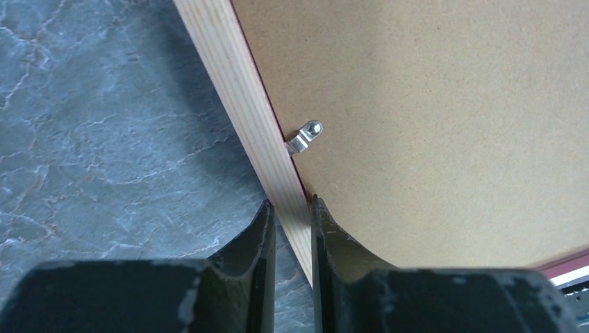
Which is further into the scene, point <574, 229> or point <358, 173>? Point <574, 229>.
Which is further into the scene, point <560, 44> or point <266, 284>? Point <560, 44>.
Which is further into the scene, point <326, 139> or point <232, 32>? Point <326, 139>.
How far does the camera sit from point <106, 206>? ~146mm.
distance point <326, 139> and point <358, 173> ~29mm.
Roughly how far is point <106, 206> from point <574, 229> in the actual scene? ~306mm.
